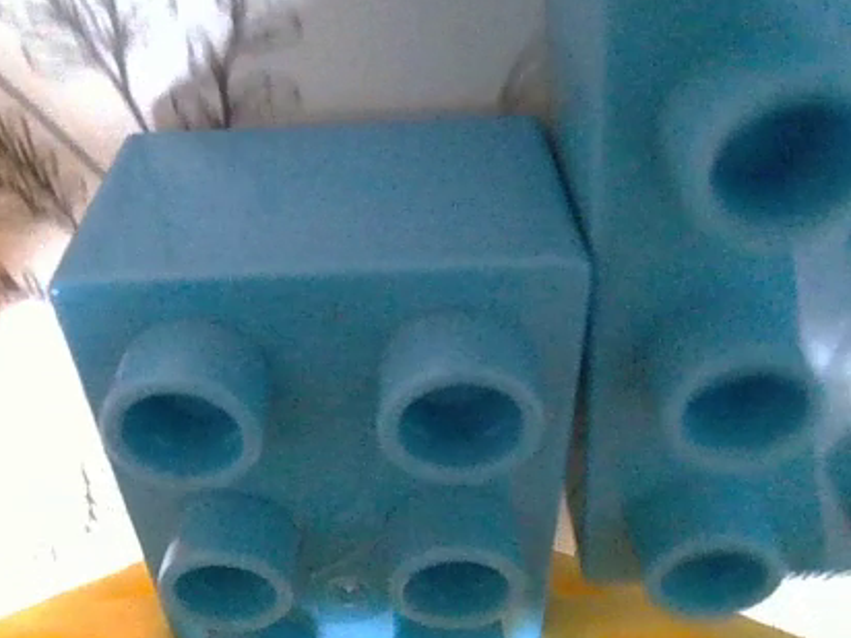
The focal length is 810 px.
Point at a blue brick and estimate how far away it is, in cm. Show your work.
Pixel: (333, 405)
Endpoints: (104, 447), (566, 447)
Size in the image = 566 − 104 = 462 px
Physical size ≈ 3.0 cm
Distance from the camera = focal length × physical size / size in the image = 810 × 3.0 / 462 = 5.3 cm
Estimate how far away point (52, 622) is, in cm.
7.3
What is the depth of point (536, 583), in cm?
6.4
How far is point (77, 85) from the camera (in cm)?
6.2
